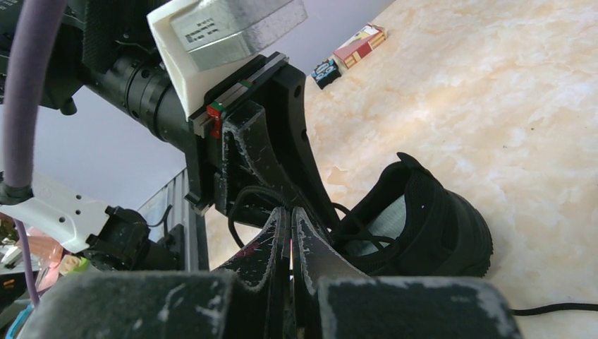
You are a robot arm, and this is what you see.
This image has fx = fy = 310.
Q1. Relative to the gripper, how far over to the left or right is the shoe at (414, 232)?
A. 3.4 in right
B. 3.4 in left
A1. A. 3.4 in right

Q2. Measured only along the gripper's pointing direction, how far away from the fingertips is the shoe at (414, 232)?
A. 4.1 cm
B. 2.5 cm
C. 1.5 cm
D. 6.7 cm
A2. B. 2.5 cm

